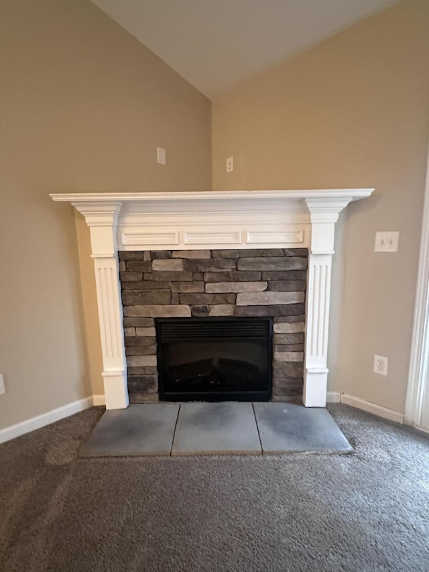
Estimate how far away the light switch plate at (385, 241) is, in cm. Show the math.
Edges: (374, 241), (398, 241)
Physical span: about 14.7 cm
Span in the image = 398 - 374 = 24 px
Focal length: about 300 px
Distance from the camera = focal length * physical span / span in the image = 300 * 14.7 / 24 = 183.8 cm
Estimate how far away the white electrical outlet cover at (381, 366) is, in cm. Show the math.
Edges: (380, 355), (380, 374)
Physical span: about 12.4 cm
Span in the image = 374 - 355 = 19 px
Distance from the camera = focal length * physical span / span in the image = 300 * 12.4 / 19 = 195.8 cm
